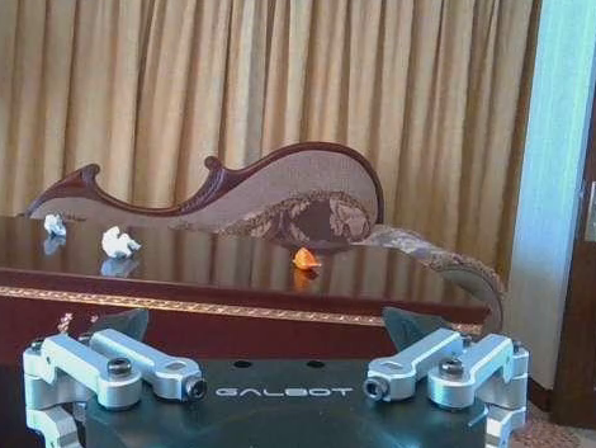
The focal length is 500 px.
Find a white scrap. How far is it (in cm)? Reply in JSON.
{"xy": [117, 244], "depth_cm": 82.7}
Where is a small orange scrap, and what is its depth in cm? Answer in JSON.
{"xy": [306, 262], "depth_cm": 84.3}
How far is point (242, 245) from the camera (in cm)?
99.2
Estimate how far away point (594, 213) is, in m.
1.937
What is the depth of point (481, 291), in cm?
146.2
